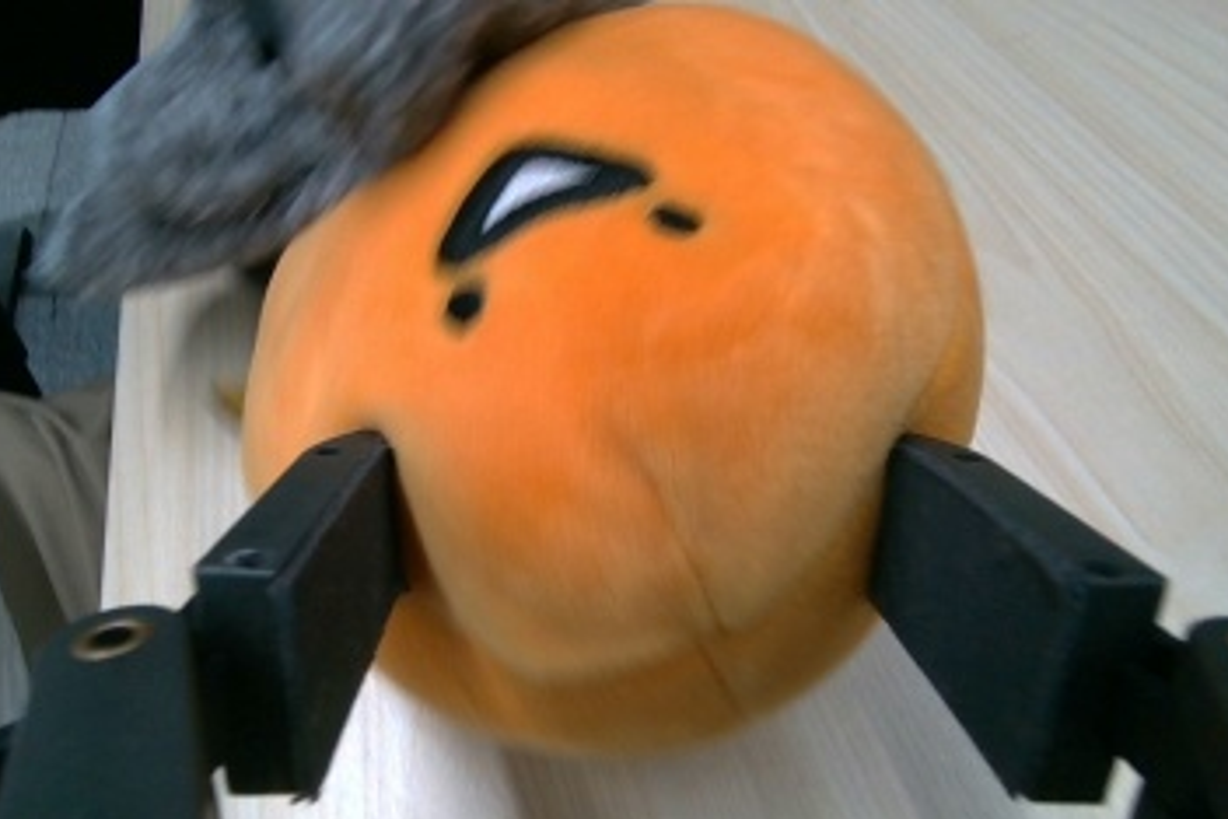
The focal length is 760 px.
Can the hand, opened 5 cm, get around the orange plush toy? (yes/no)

No

